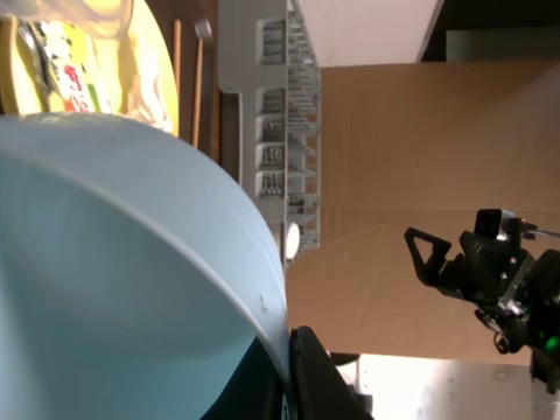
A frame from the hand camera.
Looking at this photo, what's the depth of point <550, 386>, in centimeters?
45.5
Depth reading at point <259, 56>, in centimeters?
53.2
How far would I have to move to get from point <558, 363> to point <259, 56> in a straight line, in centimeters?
54.7
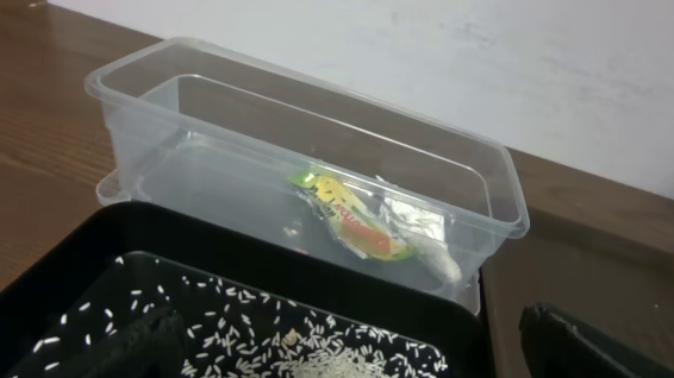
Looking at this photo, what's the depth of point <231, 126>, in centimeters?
40.1
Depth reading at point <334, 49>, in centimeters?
57.3
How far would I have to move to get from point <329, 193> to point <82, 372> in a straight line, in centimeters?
20.8
